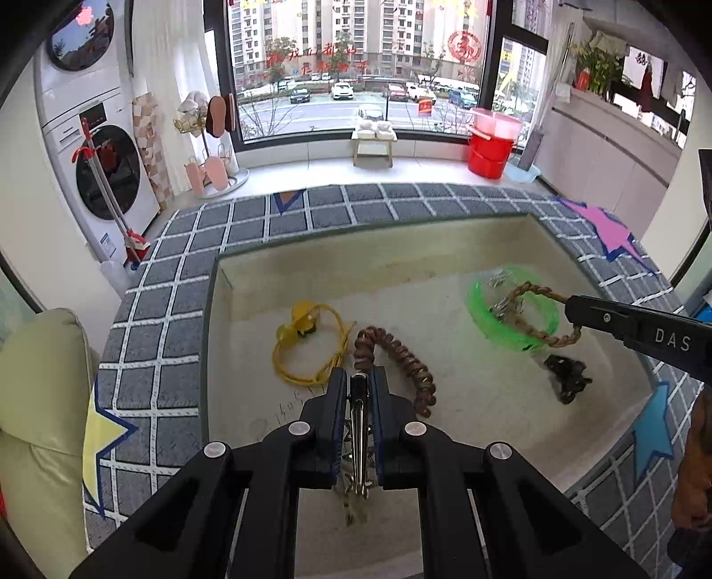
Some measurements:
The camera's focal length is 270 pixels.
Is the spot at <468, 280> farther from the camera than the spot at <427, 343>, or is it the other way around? the spot at <468, 280>
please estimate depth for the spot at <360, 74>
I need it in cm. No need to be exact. 131 cm
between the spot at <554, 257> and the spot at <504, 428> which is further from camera the spot at <554, 257>
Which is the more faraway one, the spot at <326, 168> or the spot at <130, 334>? the spot at <326, 168>
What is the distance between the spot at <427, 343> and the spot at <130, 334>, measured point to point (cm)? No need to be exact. 23 cm
